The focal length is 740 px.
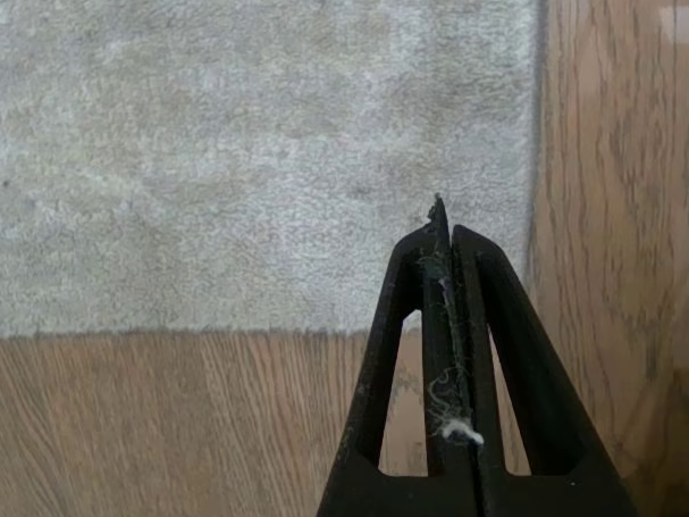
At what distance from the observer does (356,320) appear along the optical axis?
471 mm

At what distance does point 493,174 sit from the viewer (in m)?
0.443

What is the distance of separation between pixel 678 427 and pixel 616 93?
0.249m

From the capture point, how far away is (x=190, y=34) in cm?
43.4

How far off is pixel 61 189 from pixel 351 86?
195 millimetres

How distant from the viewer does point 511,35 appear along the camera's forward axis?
417mm

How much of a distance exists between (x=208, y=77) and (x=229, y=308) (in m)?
0.146

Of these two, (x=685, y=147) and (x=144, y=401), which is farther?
(x=144, y=401)

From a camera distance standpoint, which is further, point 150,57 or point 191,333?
point 191,333

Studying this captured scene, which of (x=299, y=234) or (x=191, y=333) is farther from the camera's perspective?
(x=191, y=333)

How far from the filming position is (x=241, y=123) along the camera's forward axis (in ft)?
1.472

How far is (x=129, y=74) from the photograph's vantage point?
0.445 m

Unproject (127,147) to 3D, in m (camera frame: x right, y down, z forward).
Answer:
(-0.132, -0.068, 0.461)

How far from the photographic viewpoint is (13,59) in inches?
17.66

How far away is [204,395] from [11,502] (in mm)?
194

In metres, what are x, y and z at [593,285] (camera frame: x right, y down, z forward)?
(0.166, 0.018, 0.483)

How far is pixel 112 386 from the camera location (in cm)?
53.7

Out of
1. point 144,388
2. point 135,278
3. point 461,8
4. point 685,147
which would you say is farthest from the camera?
point 144,388

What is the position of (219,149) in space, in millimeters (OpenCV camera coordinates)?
(-75, -66, 456)

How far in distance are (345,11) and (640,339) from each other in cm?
29.1

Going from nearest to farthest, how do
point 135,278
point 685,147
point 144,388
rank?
point 685,147, point 135,278, point 144,388

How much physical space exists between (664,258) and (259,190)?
26.6 cm

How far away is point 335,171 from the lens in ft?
1.475
